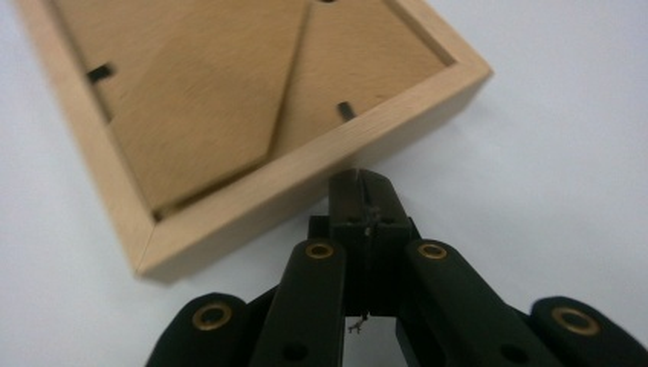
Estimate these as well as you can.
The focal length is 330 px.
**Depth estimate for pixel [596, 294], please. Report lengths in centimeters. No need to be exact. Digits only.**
14

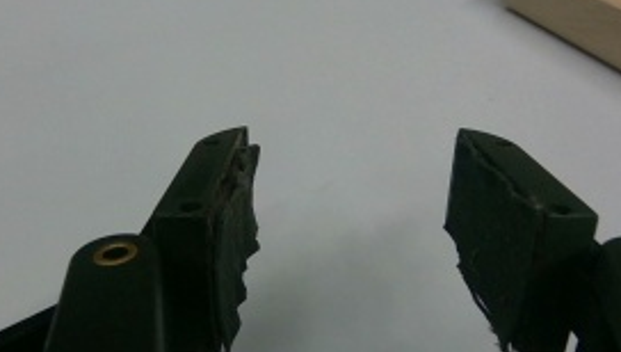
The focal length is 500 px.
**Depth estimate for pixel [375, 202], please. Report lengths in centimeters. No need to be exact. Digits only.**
19

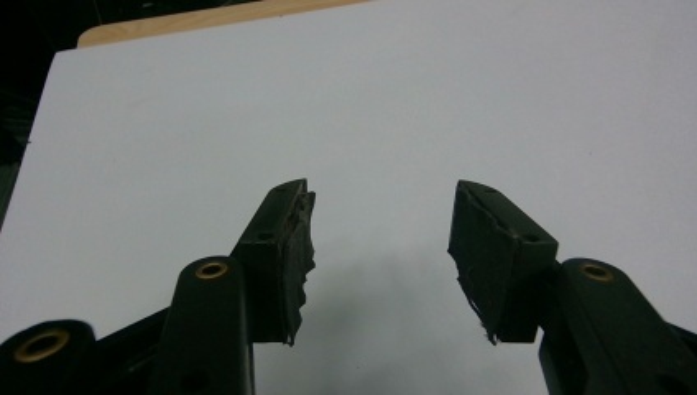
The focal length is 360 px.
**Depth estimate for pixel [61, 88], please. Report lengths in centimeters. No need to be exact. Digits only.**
28

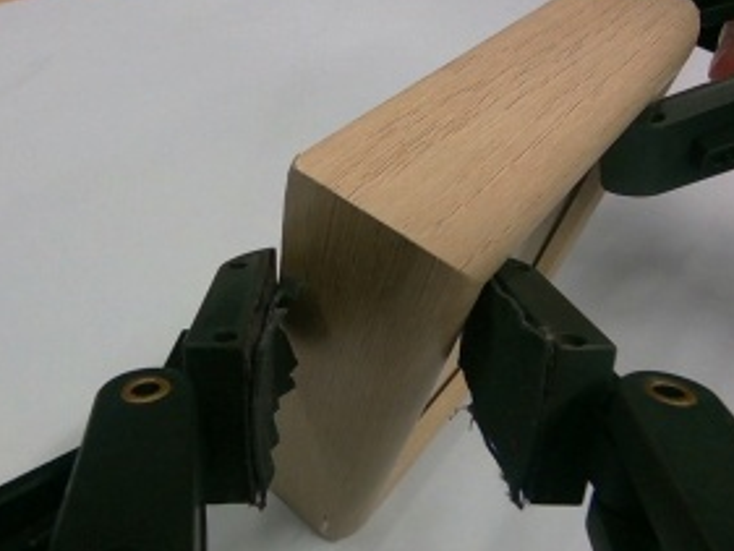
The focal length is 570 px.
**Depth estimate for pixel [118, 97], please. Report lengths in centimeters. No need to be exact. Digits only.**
28

